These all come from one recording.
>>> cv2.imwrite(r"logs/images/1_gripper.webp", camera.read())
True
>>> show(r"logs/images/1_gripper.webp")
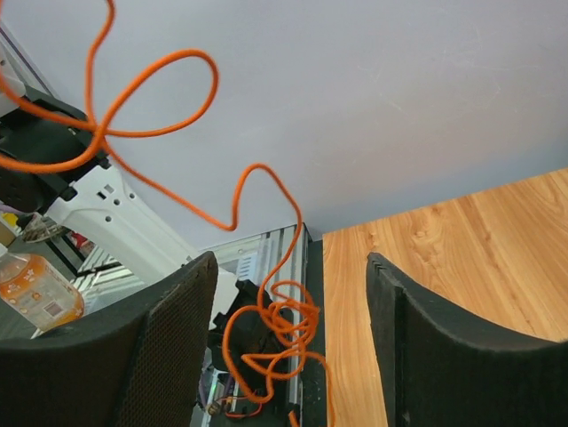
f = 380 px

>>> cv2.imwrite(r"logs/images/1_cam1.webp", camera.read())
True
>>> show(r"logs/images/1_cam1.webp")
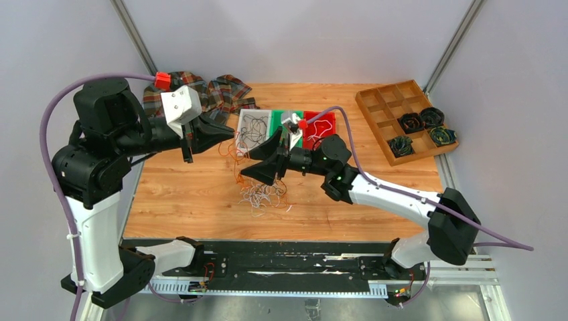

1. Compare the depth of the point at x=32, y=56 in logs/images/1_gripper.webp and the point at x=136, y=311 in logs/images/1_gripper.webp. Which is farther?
The point at x=32, y=56 in logs/images/1_gripper.webp.
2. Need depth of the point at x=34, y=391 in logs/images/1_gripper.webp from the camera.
2.1 inches.
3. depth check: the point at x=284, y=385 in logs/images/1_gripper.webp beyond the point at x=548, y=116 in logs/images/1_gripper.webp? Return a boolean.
False
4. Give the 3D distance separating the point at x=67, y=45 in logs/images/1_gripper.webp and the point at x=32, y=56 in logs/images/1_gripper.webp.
2.4 inches.
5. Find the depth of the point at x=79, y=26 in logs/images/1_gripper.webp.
22.5 inches.
